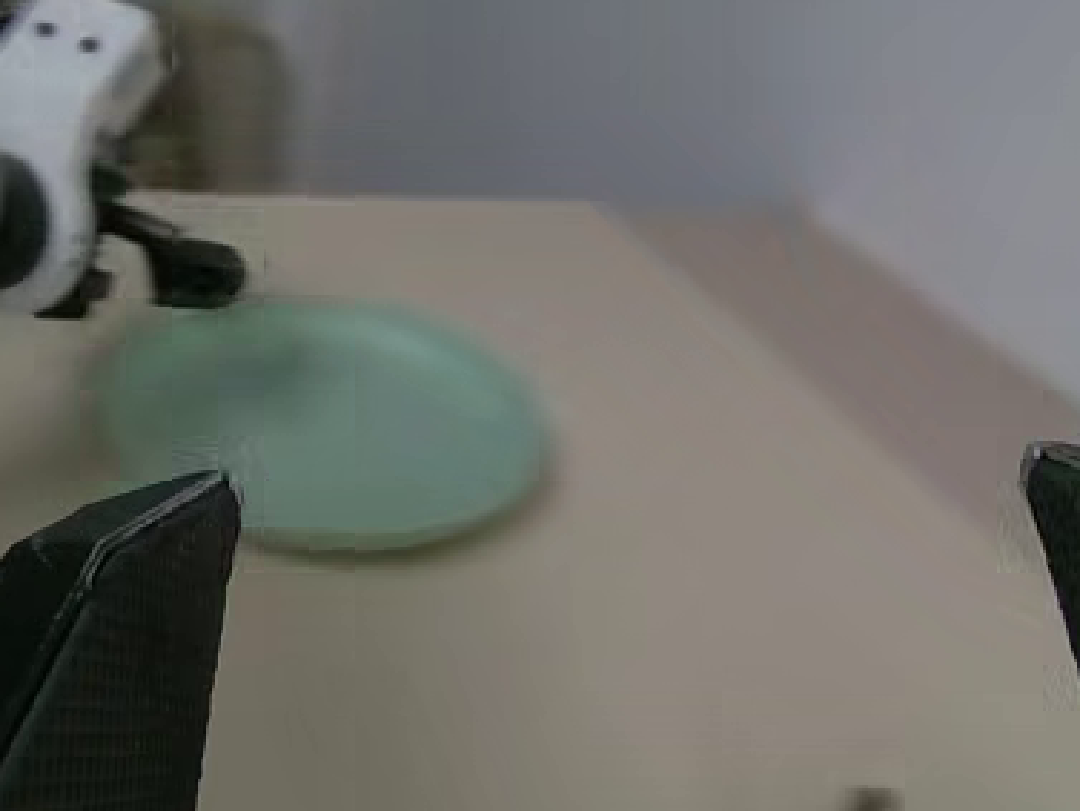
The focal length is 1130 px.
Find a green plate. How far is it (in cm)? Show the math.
Position in the image: (370, 428)
Edge pixels: (104, 425), (542, 425)
Size in pixels = 542 − 104 = 438 px
Physical size ≈ 20.3 cm
Depth = focal length × physical size / size in pixels = 1130 × 20.3 / 438 = 52.4 cm
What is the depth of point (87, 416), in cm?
47.3
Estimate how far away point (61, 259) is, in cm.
39.9
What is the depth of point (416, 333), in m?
0.614
